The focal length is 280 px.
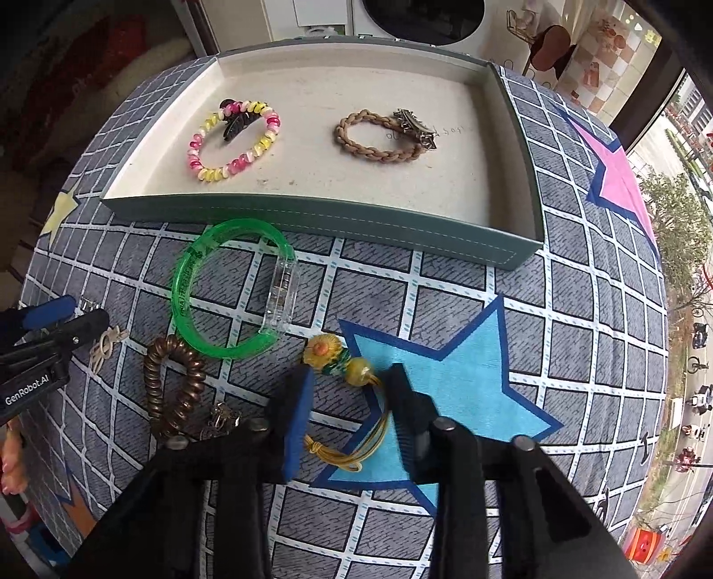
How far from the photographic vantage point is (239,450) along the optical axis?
62mm

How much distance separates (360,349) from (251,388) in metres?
0.06

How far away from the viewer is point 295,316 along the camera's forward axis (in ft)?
0.48

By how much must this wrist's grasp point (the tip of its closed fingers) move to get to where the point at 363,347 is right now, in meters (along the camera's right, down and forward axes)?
(0.007, -0.014, 0.011)

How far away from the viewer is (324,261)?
153 millimetres

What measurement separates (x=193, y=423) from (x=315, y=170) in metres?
0.18

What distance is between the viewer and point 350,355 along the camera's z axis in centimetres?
13.9

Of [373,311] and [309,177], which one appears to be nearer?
[373,311]

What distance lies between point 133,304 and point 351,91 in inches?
9.99

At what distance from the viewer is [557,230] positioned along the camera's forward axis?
0.15 m

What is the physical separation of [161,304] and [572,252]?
292mm

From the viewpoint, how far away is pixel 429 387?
13.4 centimetres

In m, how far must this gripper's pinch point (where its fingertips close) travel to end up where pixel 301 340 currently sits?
0.03

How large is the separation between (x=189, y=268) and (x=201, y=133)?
12.7 cm

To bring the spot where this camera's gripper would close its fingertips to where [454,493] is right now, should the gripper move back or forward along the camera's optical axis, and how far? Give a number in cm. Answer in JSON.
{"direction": "back", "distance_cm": 8.3}

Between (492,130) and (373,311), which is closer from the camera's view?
(373,311)

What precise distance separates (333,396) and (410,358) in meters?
0.04

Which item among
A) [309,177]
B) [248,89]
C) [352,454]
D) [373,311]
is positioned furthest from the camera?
[248,89]

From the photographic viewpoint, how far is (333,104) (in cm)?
18.9

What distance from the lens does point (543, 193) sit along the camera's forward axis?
0.531 feet

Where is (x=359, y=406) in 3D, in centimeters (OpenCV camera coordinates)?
(0.5, 5.2, 13.3)

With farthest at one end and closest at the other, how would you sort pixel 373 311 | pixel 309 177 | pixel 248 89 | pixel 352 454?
pixel 248 89 → pixel 309 177 → pixel 373 311 → pixel 352 454

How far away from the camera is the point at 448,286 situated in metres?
0.15

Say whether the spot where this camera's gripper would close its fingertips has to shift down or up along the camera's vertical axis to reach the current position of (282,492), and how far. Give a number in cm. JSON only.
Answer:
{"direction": "down", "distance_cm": 6.7}

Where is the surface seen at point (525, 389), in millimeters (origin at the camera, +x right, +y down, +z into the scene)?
(102, 49, 130)

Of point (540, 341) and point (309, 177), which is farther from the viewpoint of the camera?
point (309, 177)

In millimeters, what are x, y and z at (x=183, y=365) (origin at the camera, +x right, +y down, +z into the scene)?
(-98, 37, 139)
